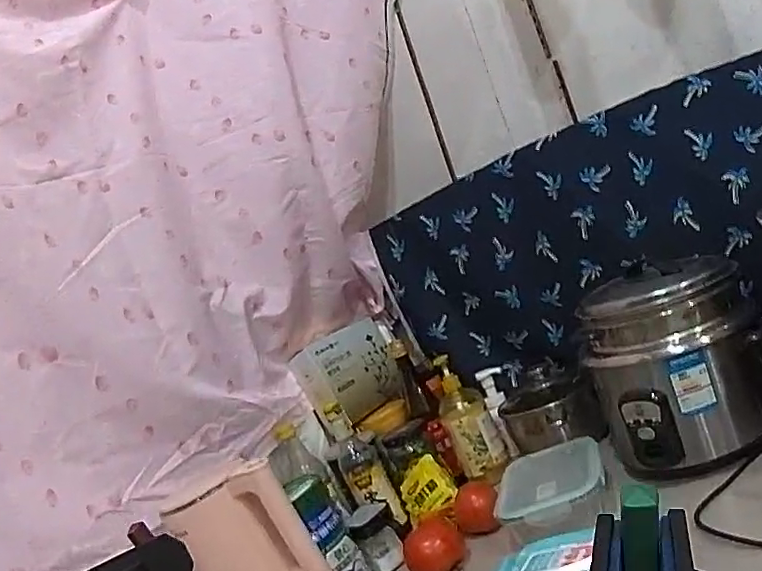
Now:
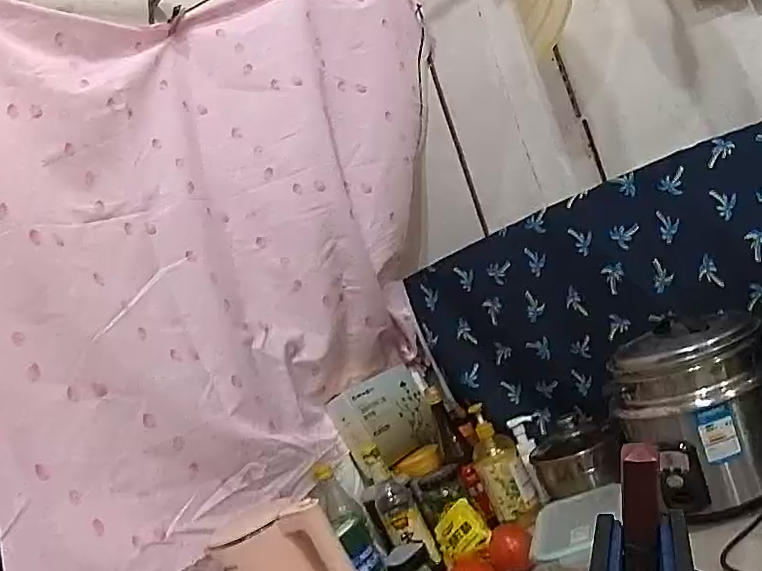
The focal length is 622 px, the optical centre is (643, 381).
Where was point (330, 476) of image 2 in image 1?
[293, 435]
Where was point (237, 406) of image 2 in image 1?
[193, 365]
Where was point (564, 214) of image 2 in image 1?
[533, 157]
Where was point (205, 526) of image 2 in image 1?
[161, 492]
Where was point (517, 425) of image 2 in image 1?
[486, 377]
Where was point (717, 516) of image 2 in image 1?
[691, 471]
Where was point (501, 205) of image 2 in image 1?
[469, 150]
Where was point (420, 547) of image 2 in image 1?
[384, 507]
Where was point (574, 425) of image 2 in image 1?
[544, 376]
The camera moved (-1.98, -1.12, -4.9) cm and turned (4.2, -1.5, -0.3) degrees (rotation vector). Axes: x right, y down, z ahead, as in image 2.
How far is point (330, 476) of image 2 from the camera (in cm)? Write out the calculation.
In image 1: (293, 435)
Lens distortion: too large to triangulate
Depth: about 95.8 cm
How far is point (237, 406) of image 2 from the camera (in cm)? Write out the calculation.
In image 1: (193, 365)
Lens distortion: too large to triangulate
Depth: about 80.1 cm
